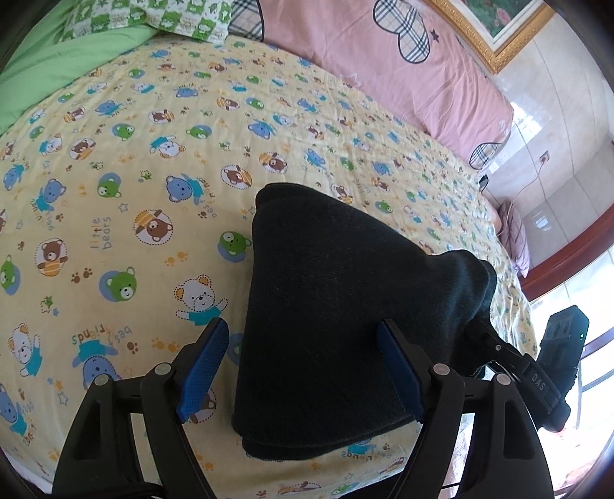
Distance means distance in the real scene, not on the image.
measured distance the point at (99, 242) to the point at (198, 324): 9.7 cm
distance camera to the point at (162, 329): 12.6 cm
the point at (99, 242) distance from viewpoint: 12.3 cm
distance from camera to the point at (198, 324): 14.0 cm
